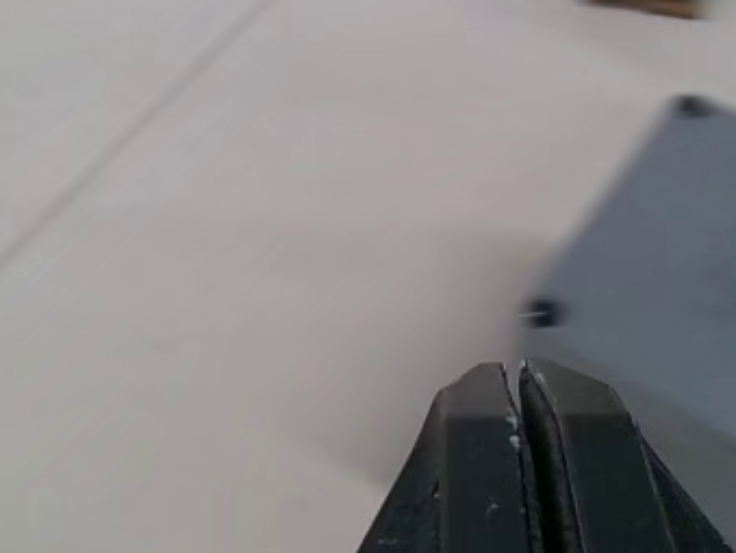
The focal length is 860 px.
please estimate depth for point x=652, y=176 18.4 centimeters
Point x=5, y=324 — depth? 24.6 centimeters
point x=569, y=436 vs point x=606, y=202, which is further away point x=606, y=202
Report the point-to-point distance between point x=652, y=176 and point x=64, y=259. 16.9 centimeters
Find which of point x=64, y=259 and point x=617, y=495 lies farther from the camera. point x=64, y=259
